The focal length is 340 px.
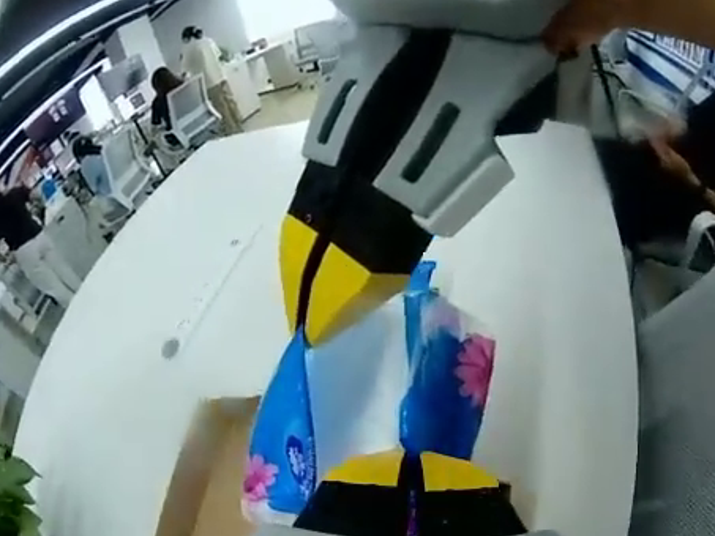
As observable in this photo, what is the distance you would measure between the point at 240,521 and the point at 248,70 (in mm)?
4461

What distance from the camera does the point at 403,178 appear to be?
97mm

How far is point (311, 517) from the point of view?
61 millimetres

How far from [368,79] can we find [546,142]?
601 mm

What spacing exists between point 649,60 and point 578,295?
10.449ft

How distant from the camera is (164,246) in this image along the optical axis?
2.101 ft

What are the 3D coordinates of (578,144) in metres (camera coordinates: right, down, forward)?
(0.430, -0.265, 0.529)

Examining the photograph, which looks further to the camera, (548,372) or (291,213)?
(548,372)

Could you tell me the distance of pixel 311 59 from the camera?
3627mm

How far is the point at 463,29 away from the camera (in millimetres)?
78

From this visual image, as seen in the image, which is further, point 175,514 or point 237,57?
point 237,57

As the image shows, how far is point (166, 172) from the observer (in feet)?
8.536

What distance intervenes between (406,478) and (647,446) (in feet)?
1.019

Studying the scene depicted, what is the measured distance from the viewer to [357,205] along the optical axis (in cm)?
10.8

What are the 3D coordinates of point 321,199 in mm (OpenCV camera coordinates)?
(-13, -24, 117)

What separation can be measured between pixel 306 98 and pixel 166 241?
3.416 meters

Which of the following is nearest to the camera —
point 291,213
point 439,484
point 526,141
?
point 439,484

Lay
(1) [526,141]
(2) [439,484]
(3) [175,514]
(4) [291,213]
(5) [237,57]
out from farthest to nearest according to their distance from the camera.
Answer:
(5) [237,57] → (1) [526,141] → (3) [175,514] → (4) [291,213] → (2) [439,484]

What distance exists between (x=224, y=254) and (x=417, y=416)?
503mm

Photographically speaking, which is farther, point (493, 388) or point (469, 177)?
point (493, 388)

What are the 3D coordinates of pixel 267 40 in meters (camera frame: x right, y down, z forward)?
(-1.434, -3.271, 3.849)

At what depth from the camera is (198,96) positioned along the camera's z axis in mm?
2406

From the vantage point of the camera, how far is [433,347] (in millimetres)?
127
